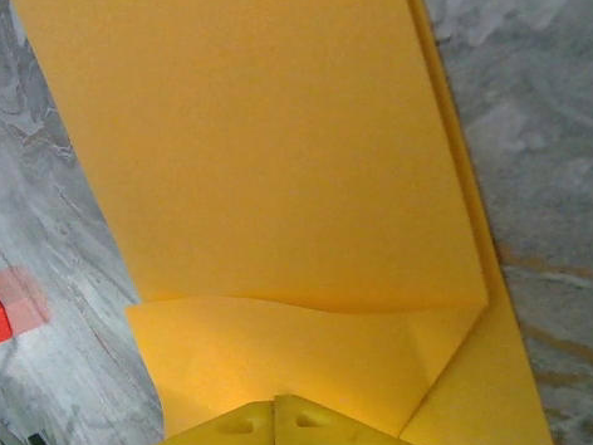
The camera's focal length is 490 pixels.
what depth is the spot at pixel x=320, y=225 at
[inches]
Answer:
2.8
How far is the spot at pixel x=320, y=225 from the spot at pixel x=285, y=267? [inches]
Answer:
0.5
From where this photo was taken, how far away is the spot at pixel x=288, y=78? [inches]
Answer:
2.6
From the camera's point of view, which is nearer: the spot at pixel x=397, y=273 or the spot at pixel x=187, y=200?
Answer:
spot at pixel x=397, y=273
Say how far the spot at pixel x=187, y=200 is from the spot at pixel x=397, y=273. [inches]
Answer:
1.9
